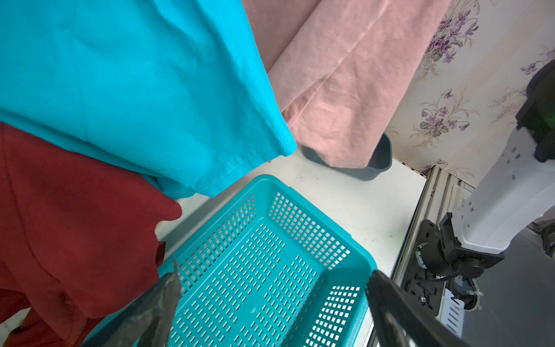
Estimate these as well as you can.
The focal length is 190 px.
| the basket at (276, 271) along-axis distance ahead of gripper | 20.0cm |
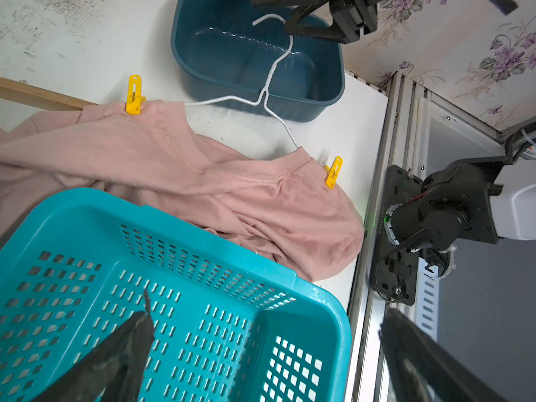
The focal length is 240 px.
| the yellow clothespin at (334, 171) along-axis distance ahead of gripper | 25.0cm |
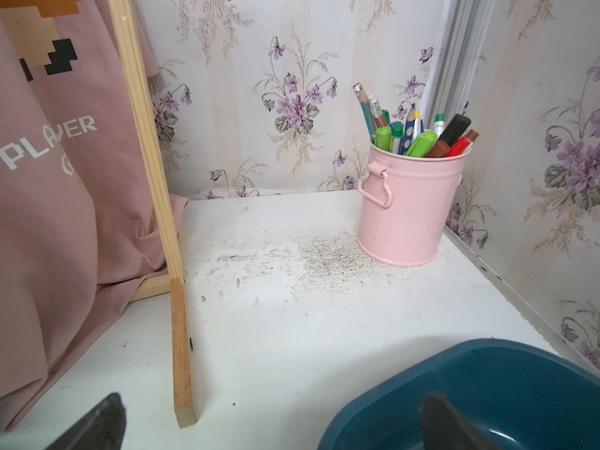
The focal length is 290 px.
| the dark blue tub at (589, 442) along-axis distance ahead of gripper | 3.1cm |
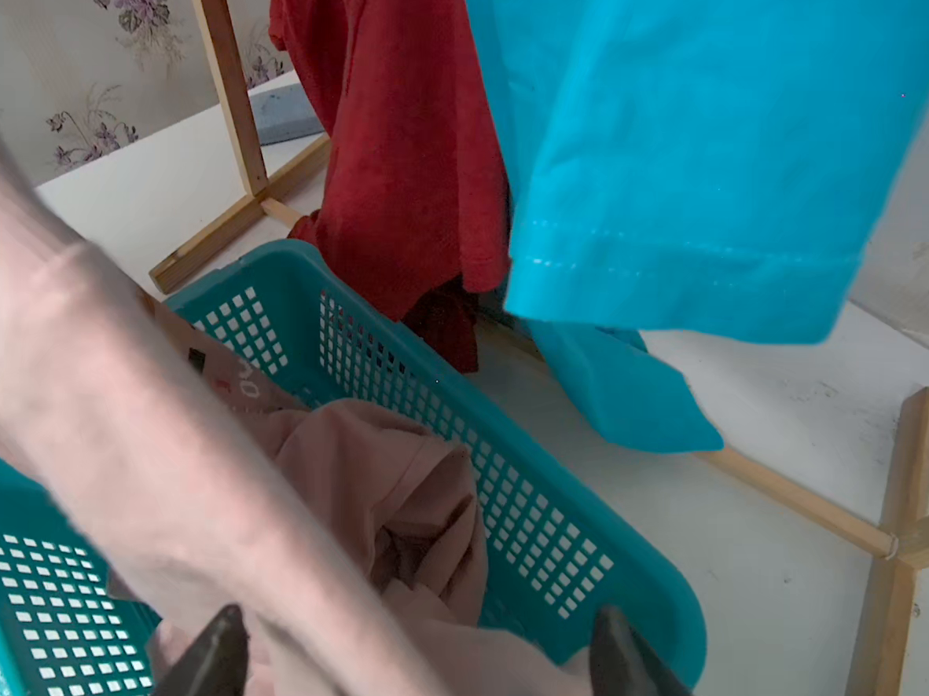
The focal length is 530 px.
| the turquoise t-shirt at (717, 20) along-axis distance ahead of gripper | 3.1cm |
